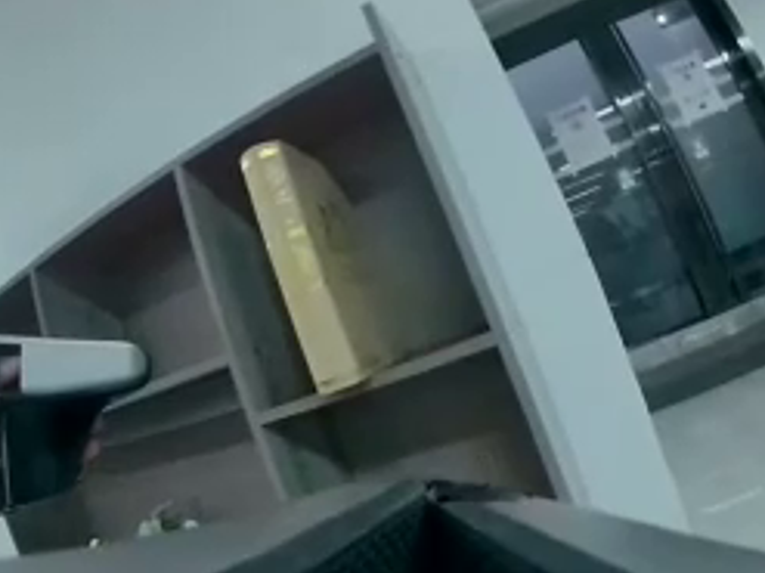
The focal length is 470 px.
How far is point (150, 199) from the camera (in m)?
0.506
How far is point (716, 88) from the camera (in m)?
2.907
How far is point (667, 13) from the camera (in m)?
3.007
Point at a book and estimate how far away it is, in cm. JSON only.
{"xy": [305, 209], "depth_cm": 40.7}
